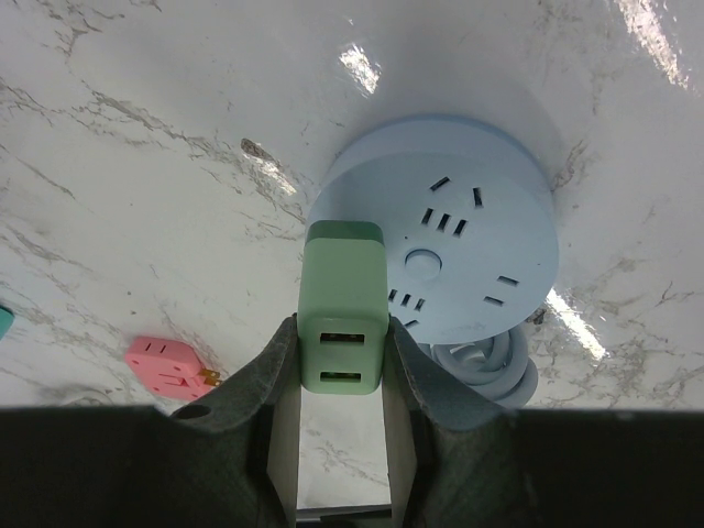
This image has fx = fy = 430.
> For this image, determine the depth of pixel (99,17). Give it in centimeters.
16.1 centimeters
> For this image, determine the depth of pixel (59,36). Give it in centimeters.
17.0 centimeters
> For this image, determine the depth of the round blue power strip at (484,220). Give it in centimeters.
14.6 centimeters
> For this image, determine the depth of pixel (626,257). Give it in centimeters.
18.7 centimeters
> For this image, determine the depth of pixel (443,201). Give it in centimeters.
14.5 centimeters
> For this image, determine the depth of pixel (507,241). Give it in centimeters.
14.9 centimeters
